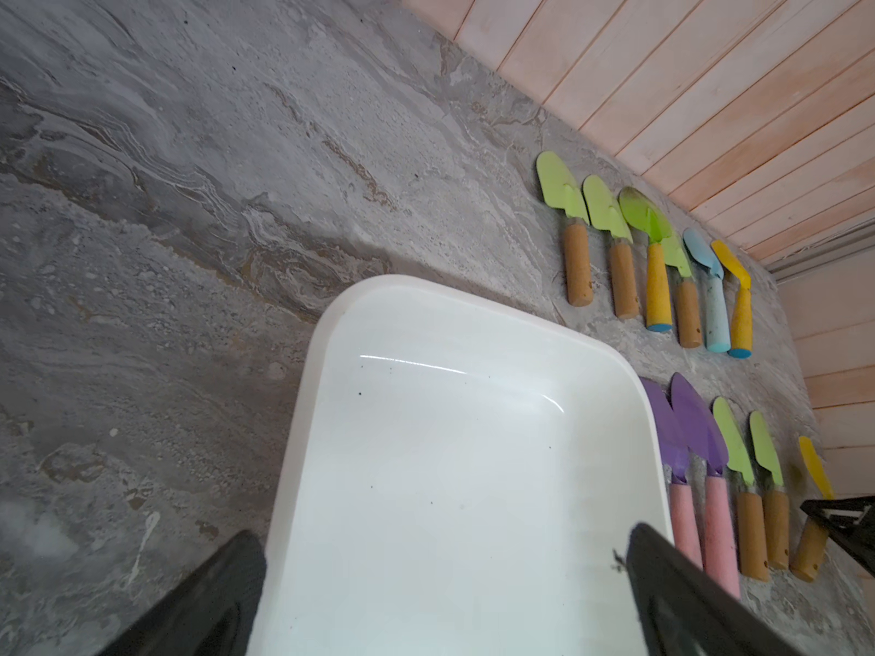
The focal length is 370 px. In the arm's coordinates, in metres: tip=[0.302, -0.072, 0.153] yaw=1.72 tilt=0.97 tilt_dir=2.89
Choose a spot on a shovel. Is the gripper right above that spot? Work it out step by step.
Shovel: pixel (561, 194)
Spot straight below the gripper: (327, 521)
Gap right in the picture: about 0.203 m
Gap up in the picture: about 0.285 m
Picture right, in the arm's axes = (cos(yaw), sin(yaw)) = (cos(1.72), sin(1.72)) = (-0.149, 0.989)
Picture up, in the arm's axes = (-sin(yaw), cos(yaw)) = (-0.989, -0.149)
Move = gap right * picture right + gap up * picture up = 0.203 * (-0.149, 0.989) + 0.285 * (-0.989, -0.149) = (-0.312, 0.158) m
Target = tip + move = (0.302, -0.072) + (-0.312, 0.158) = (-0.010, 0.086) m
Length of the move = sqrt((-0.312)^2 + 0.158^2) = 0.350 m
Lined up (within 0.02 m)? 0.350 >= 0.02, so no
